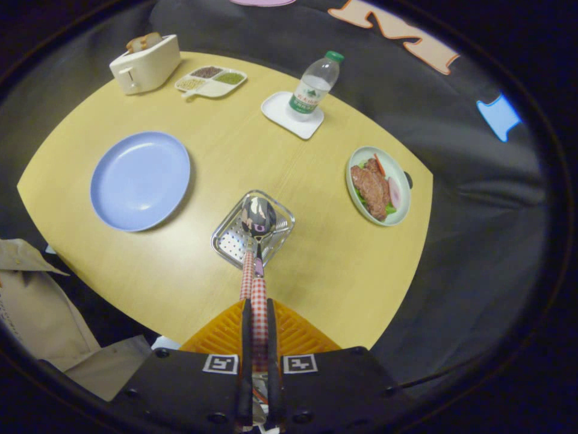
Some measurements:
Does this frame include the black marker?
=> No.
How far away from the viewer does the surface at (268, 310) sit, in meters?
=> 0.120
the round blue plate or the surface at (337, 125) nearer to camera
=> round blue plate
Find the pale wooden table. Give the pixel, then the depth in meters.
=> (336, 265), 0.382 metres
